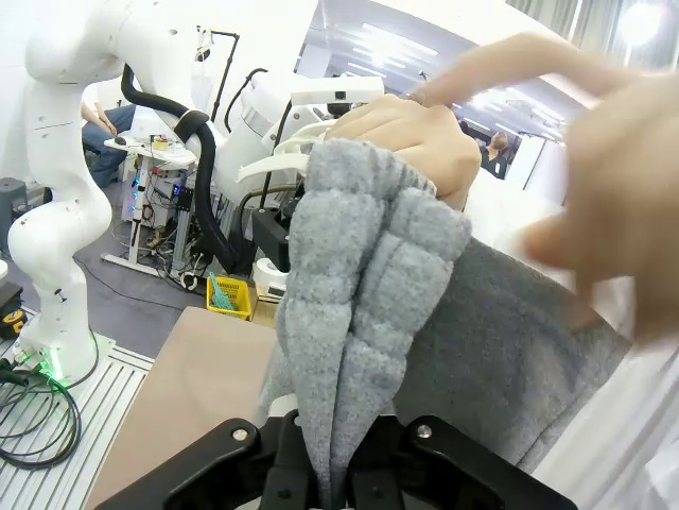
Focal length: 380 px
Query: From the viewpoint of this shot, is point (125, 248) under 3 m away? True or false?
Result: True.
Query: How much distance separates the camera from point (74, 180) (meters)?
Result: About 0.56 m.
Query: From the camera's point of view, which is nearer: point (495, 154) or point (532, 494)?
Result: Point (532, 494).
Query: Depth reading at point (382, 49) (meters)?
Result: About 5.56 m.
